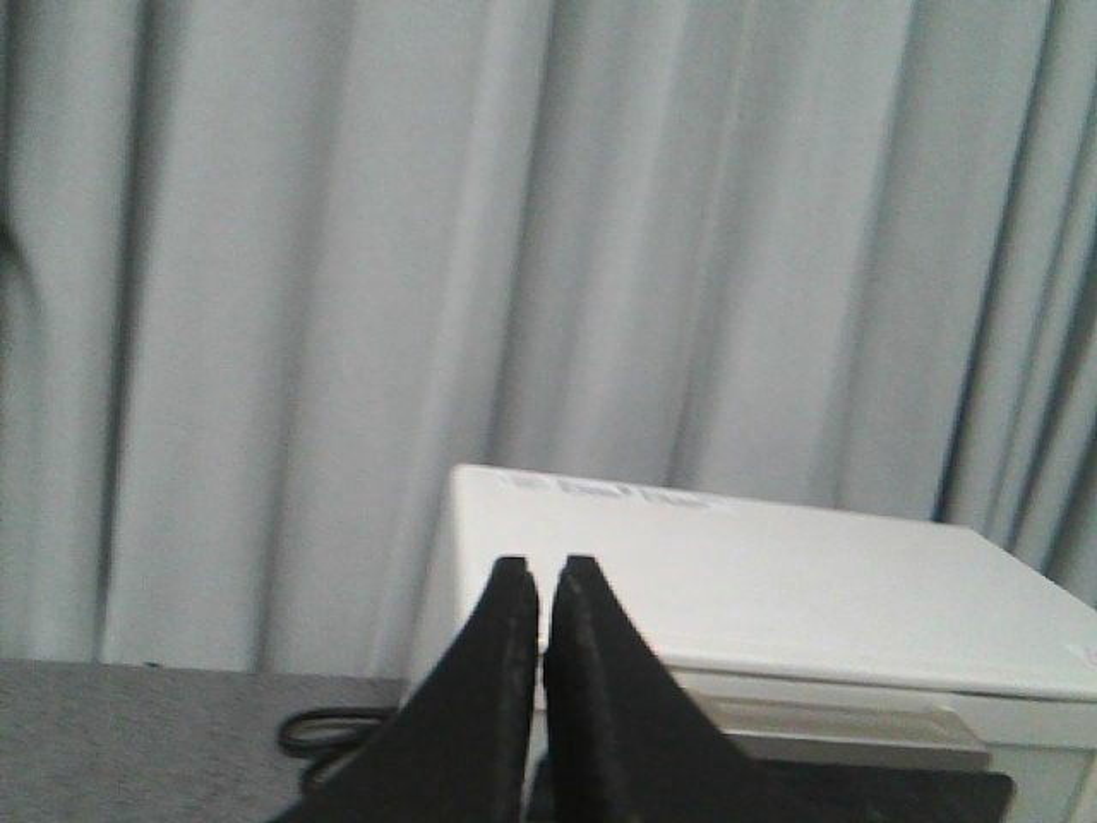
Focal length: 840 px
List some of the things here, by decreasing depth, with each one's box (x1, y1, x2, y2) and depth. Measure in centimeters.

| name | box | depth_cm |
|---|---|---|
| gray curtain | [0, 0, 1097, 674] | 55.1 |
| white box | [410, 466, 1097, 823] | 39.3 |

